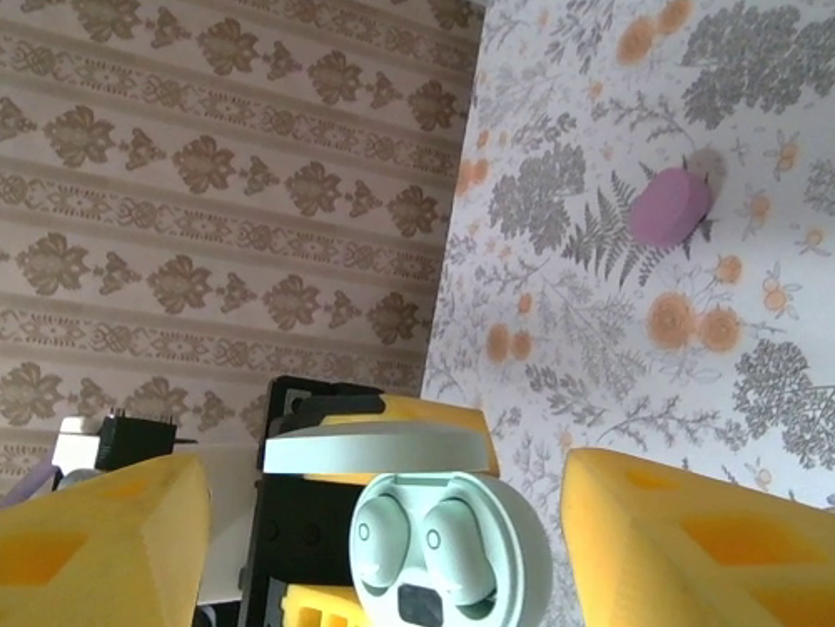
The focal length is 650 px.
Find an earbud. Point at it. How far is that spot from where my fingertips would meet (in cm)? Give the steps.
Where the fingertips would meet: pixel (385, 480), depth ≈ 9.3 cm
Earbud: pixel (456, 559), depth ≈ 14.1 cm
Forward = object depth − fingertip depth = 14.1 − 9.3 = 4.8 cm
Right of the fingertips ≈ 1.6 cm
Down from the fingertips ≈ 3.5 cm
Distance = √(forward² + right² + down²) = √(4.8² + 1.6² + 3.5²) = 6.2 cm
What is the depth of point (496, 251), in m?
0.683
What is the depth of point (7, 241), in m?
0.687
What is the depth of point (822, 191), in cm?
37.3
